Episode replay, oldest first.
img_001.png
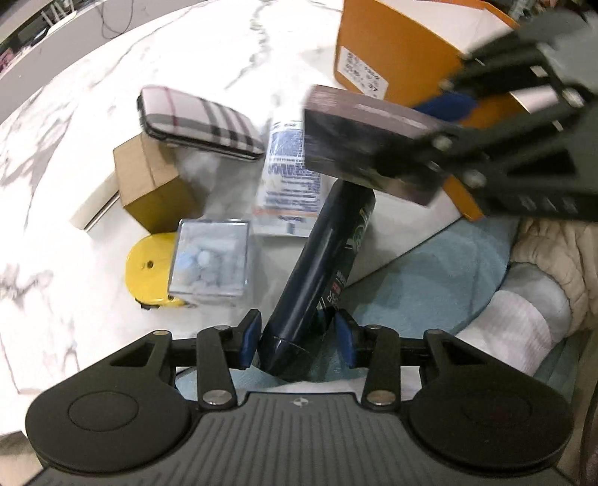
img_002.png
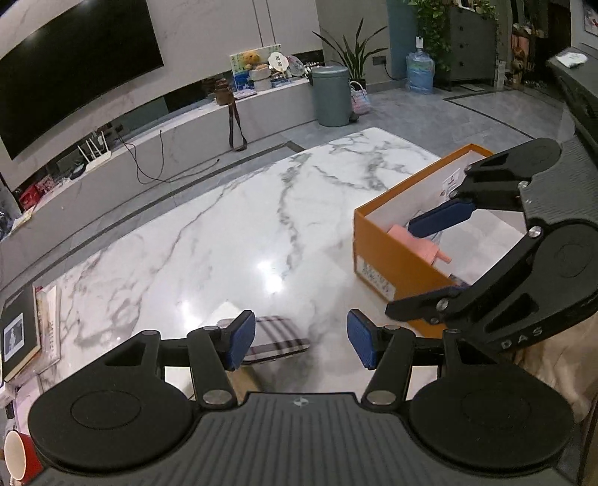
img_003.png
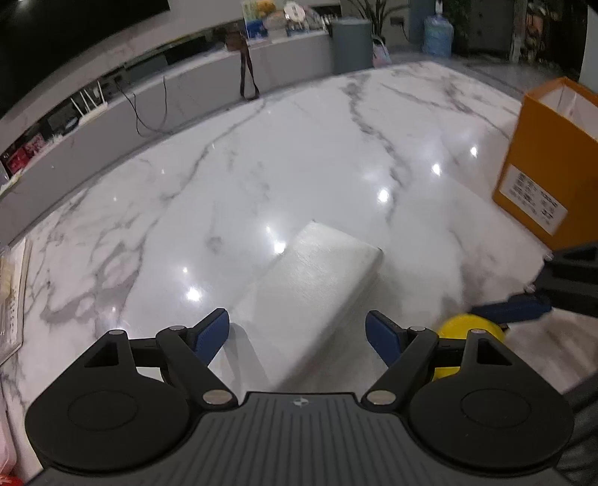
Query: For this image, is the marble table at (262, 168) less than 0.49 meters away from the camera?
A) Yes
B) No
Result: A)
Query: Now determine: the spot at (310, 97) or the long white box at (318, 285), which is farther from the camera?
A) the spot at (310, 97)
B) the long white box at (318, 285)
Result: A)
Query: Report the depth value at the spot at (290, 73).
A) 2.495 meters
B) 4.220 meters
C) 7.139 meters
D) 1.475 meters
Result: D)
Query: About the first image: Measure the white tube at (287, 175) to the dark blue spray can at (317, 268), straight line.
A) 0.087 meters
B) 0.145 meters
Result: A)
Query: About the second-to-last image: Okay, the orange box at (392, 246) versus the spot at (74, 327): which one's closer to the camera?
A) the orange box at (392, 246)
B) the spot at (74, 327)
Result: A)
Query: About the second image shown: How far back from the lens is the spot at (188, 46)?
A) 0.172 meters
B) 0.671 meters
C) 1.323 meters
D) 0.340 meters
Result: C)
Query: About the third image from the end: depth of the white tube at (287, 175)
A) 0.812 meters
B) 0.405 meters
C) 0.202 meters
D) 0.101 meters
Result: C)
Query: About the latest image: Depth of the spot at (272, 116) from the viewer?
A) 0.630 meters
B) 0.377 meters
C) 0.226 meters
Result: B)
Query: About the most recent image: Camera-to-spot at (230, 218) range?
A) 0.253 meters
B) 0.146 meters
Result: A)
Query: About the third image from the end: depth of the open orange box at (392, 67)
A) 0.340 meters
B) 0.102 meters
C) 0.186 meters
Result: C)
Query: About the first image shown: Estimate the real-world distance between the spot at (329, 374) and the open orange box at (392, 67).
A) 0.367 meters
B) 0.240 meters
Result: B)
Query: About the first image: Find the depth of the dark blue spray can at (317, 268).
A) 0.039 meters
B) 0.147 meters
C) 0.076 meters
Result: B)
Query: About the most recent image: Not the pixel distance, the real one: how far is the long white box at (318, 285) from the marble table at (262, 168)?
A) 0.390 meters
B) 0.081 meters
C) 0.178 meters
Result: C)
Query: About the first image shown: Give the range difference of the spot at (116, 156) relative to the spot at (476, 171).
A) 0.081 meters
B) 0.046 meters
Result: A)
